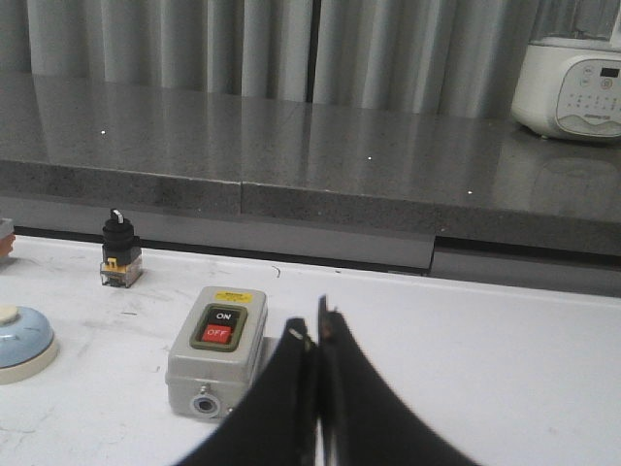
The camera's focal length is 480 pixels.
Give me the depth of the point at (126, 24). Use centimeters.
109.3
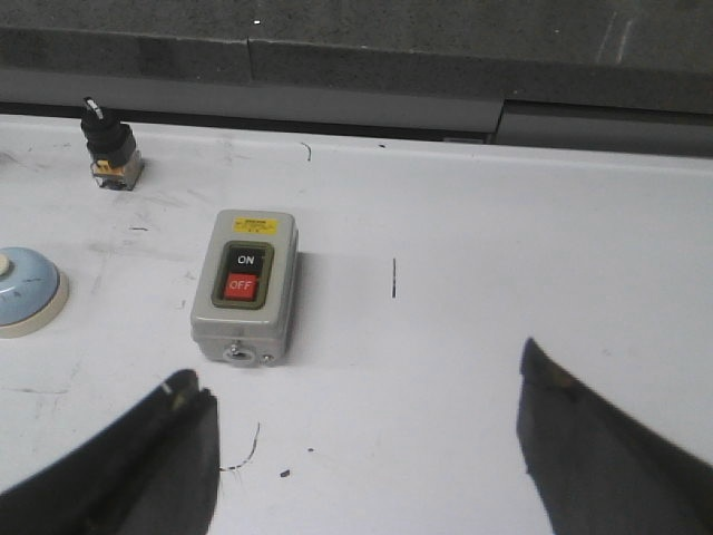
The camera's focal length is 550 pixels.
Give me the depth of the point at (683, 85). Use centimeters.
45.2
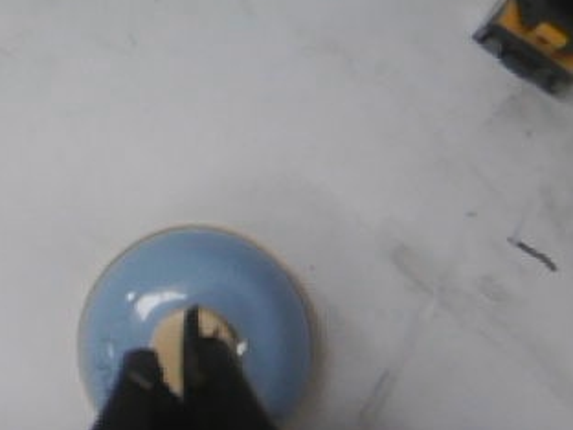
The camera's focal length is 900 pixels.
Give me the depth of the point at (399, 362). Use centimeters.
25.4
